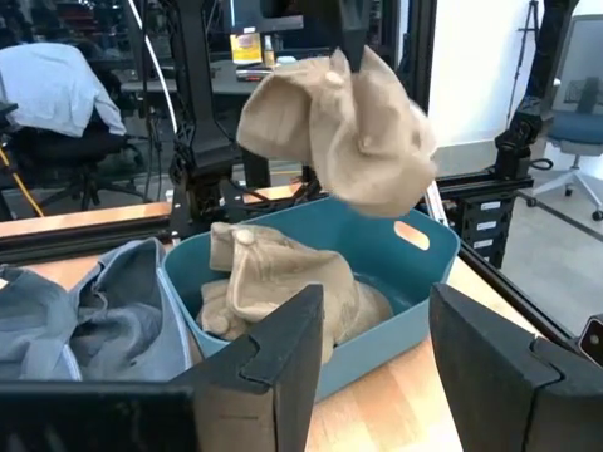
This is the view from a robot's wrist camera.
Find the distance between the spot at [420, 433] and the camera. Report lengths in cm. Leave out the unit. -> 35.3
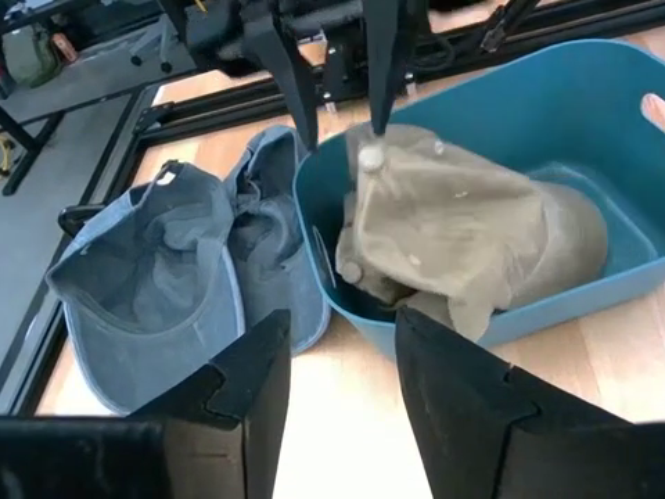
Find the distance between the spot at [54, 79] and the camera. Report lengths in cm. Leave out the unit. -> 325.4
